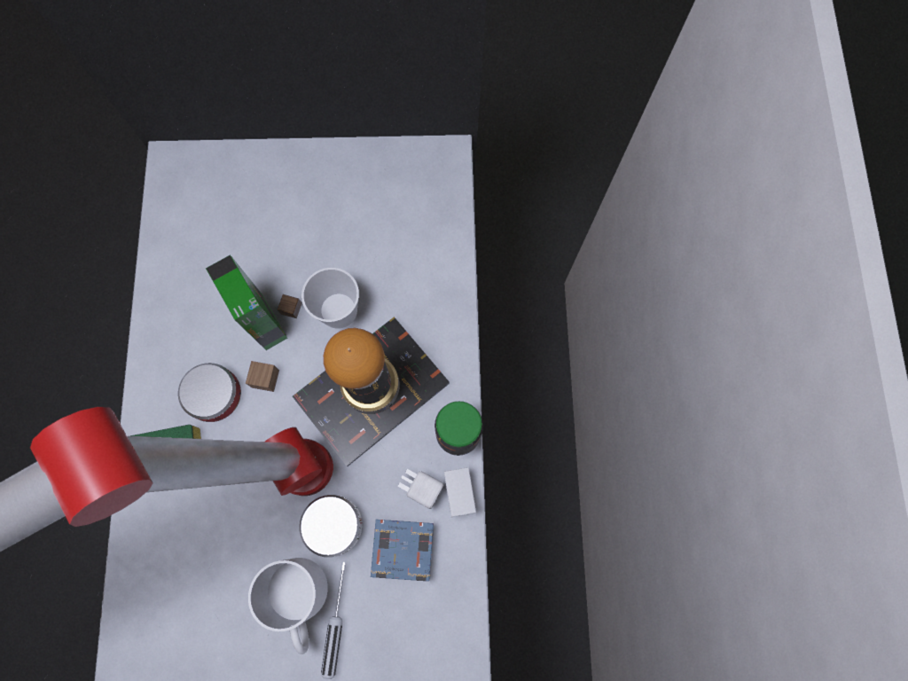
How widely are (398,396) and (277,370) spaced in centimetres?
18.9

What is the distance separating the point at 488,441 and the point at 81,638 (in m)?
1.119

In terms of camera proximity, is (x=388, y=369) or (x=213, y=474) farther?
(x=388, y=369)

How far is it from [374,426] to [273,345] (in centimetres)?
20.3

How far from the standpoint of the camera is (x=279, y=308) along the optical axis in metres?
1.064

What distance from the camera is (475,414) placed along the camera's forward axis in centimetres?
94.4

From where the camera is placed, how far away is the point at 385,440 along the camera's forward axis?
3.406ft

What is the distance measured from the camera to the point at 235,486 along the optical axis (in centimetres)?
102.0

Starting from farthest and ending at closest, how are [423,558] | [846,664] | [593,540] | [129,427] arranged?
1. [593,540]
2. [129,427]
3. [423,558]
4. [846,664]

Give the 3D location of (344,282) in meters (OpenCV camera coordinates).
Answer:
(-0.166, -0.088, 1.053)

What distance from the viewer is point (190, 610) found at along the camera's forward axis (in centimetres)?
97.5

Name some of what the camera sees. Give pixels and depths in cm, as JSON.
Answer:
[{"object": "charger", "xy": [422, 489], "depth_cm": 98.1}, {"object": "box", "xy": [246, 302], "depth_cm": 92.1}]

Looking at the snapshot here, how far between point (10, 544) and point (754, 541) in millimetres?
718

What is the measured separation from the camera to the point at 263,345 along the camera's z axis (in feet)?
3.438

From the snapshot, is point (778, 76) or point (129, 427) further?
point (129, 427)

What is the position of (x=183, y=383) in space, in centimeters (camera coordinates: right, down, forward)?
(-39.7, 6.3, 102.4)

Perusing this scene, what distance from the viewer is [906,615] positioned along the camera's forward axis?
51.5 centimetres

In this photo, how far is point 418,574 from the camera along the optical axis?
963 millimetres
